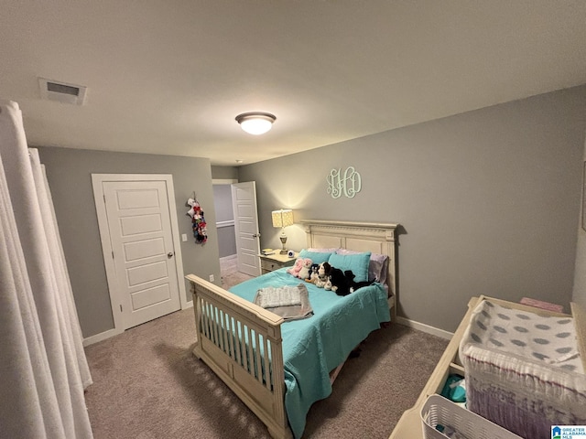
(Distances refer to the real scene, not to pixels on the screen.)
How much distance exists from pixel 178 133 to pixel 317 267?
2108 millimetres

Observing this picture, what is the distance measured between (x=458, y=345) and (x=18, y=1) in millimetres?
2302

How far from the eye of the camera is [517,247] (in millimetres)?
2037

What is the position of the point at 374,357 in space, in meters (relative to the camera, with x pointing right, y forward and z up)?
(0.81, 2.33, -1.36)

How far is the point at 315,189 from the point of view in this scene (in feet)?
11.7

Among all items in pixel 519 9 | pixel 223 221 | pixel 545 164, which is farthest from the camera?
pixel 223 221

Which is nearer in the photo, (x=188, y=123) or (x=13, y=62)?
(x=13, y=62)

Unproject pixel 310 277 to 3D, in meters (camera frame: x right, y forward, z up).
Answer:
(0.21, 2.80, -0.69)

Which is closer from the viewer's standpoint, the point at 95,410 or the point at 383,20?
the point at 383,20

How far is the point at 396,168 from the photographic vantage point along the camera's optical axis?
2.69 meters

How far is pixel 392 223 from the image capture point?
276 centimetres

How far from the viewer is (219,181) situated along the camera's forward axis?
479cm

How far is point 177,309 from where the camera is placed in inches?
141

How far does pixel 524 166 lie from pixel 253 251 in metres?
4.13

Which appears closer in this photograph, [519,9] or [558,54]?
[519,9]

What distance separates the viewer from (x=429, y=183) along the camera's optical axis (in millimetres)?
2469

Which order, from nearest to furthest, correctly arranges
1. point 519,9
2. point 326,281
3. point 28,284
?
point 28,284 → point 519,9 → point 326,281

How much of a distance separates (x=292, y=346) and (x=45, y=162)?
10.6 feet

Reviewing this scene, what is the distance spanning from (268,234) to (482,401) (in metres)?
3.99

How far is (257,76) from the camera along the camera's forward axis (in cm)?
133

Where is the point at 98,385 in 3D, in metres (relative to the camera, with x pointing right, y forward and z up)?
(-1.80, 2.19, -1.54)

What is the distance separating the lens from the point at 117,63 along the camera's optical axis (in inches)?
44.8

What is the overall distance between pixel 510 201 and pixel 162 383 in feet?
11.4
